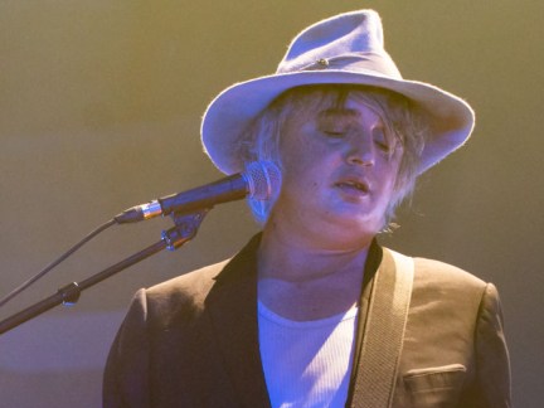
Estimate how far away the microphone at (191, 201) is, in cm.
549.1
